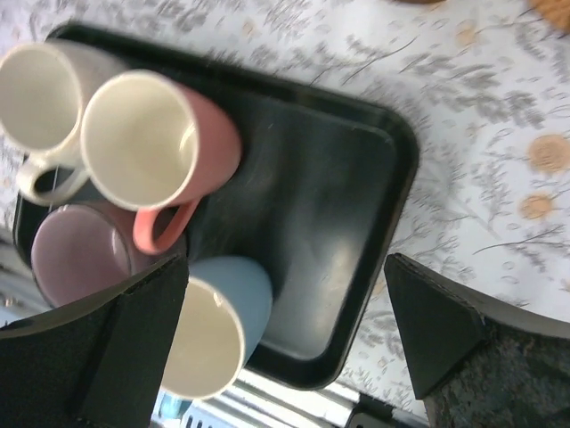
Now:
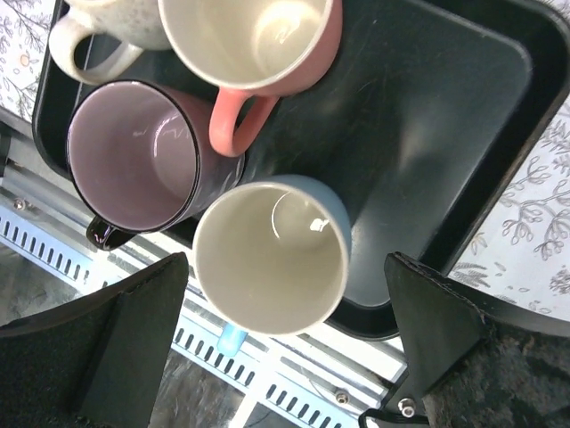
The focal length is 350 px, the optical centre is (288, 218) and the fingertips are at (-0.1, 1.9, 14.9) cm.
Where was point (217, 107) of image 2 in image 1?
[137, 221]
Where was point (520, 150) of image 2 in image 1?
[393, 215]
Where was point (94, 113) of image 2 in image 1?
[50, 233]
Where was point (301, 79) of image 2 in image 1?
[210, 181]
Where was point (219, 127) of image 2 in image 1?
[140, 236]
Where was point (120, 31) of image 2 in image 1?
[72, 163]
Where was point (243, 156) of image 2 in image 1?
[183, 243]
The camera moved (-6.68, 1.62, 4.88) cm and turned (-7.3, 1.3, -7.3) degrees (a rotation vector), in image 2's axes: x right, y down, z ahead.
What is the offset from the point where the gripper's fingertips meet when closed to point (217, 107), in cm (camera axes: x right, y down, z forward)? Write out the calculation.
In image 1: (137, 221)
Lens distortion: small
Corrected for the turn = (137, 221) rotated by (7.3, -1.3, 7.3) degrees = (130, 156)
Shift in x = 130 - 217 = -87 px
Pixels from centre = 130 - 288 = -158 px
Depth = (focal length × move right - pixels from centre × move ahead) / shift = (350 × (-6.68) - (-158) × 4.88) / (-87) = (-2338 - (-771.04)) / (-87) = -1566.96 / (-87) = 18.0 cm
Right of the camera = (x - centre x) × depth / focal length = (217 - 288) × 18.0 / 350 = -3.7 cm
Down from the camera = (y - centre y) × depth / focal length = (107 - 218) × 18.0 / 350 = -5.7 cm
Offset = (right, down, depth) - fingertips = (-3.7, -5.7, 18.0) - (-0.1, 1.9, 14.9) = (-3.6, -7.6, 3.1) cm
Between the fingers? no
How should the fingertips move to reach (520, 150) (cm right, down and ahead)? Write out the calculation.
In image 1: (393, 215)
Lens distortion: small
Corrected for the turn = (393, 215) rotated by (7.3, -1.3, 7.3) degrees = (387, 183)
Shift in x = 387 - 520 = -133 px
Pixels from centre = 387 - 288 = 99 px
Depth = (focal length × move right - pixels from centre × move ahead) / shift = (350 × (-6.68) - 99 × 4.88) / (-133) = (-2338 - 483.12) / (-133) = -2821.12 / (-133) = 21.2 cm
Right of the camera ≈ 14.3 cm
Down from the camera ≈ -4.2 cm
Offset = (right, down, depth) - fingertips = (14.3, -4.2, 21.2) - (-0.1, 1.9, 14.9) = (14.4, -6.1, 6.3) cm
Between the fingers? no
